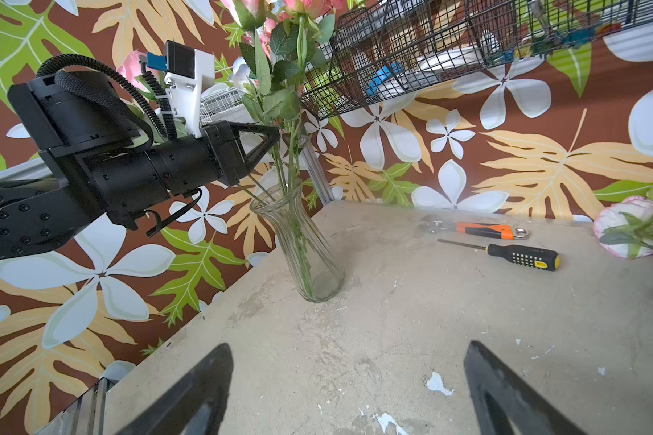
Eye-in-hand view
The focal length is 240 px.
1. how far do the fingers have to go forward to get to the screwdriver
Around 22.5 cm.
2. How far are the fingers' ends from the vase?
Around 37.4 cm.
3. Does reaching the screwdriver mean moving the hand left or right?
Right.
